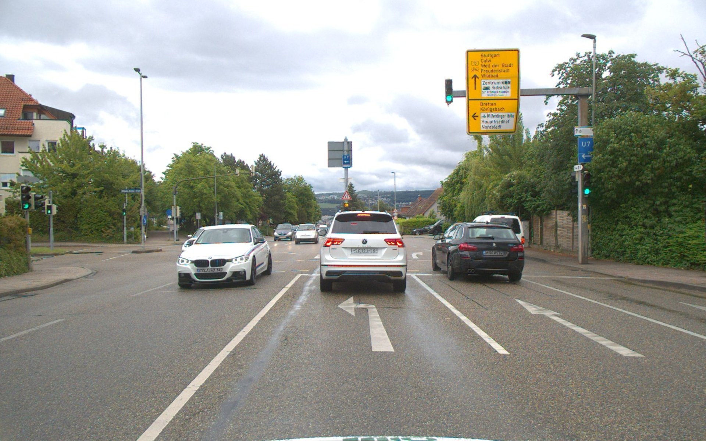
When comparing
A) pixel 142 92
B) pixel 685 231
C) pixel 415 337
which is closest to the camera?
pixel 415 337

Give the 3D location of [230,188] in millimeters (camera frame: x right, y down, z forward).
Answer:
(-16860, -3536, 77688)

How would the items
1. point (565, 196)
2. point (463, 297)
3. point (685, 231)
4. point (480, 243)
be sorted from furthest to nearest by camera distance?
point (565, 196) → point (685, 231) → point (480, 243) → point (463, 297)

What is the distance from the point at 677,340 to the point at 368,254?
222 inches

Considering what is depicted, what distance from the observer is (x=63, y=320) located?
31.7 feet

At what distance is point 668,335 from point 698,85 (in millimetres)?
14915

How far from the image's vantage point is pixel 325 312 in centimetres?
957

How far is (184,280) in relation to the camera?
52.2 feet

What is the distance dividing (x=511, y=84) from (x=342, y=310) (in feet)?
49.0

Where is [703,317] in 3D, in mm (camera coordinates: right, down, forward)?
(5590, 1554, 9612)

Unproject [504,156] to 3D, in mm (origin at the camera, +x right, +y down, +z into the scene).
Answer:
(8685, -3466, 35365)

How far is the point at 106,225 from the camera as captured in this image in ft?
154

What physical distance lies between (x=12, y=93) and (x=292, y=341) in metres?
59.0

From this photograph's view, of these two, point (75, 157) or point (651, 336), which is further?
point (75, 157)

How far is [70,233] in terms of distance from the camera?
4603 centimetres

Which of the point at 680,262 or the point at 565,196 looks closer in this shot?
the point at 680,262

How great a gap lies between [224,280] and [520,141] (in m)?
26.1

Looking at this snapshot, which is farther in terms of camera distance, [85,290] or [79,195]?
[79,195]

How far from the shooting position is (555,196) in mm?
26729

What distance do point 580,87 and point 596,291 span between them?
53.3 feet

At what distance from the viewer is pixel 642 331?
8340mm

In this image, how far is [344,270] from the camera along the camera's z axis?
11.6 meters

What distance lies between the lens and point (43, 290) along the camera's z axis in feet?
49.8
